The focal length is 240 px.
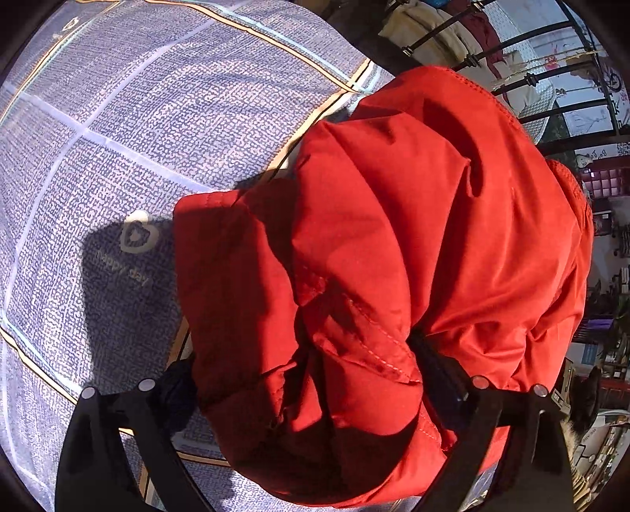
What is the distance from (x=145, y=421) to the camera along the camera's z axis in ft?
0.153

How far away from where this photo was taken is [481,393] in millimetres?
58
